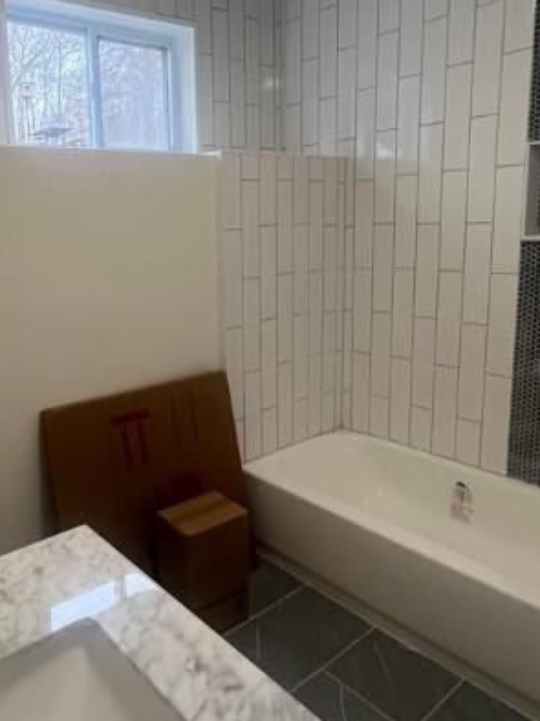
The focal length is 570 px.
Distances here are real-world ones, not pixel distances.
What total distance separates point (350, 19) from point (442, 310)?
1395mm

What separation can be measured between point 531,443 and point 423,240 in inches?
36.2

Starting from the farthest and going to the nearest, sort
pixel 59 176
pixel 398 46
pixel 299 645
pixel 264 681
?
pixel 398 46
pixel 299 645
pixel 59 176
pixel 264 681

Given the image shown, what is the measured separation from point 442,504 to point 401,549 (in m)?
0.73

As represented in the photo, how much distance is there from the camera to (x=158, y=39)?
254 cm

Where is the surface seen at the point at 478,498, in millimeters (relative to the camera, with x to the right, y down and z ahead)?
(828, 559, 2618)

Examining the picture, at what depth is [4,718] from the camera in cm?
92

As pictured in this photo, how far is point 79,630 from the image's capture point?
1.00 meters

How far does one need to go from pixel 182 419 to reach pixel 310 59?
190 cm

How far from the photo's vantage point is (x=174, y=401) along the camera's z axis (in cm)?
221

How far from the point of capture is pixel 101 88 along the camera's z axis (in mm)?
2401

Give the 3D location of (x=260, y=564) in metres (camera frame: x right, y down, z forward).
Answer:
(-0.07, 0.86, 2.54)

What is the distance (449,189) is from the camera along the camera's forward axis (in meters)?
2.48

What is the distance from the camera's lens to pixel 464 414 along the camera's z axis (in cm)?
264

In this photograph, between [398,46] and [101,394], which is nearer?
[101,394]

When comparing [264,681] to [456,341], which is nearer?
[264,681]

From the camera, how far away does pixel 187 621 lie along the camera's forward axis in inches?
39.5

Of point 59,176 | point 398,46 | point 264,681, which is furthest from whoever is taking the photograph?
point 398,46

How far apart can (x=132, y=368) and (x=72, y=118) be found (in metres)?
1.17

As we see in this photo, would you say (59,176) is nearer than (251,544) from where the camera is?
Yes

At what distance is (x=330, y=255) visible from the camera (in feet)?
9.17

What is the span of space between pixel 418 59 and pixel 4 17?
1.69 metres

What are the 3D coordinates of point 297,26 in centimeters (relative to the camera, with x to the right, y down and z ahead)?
(12, -169, 281)
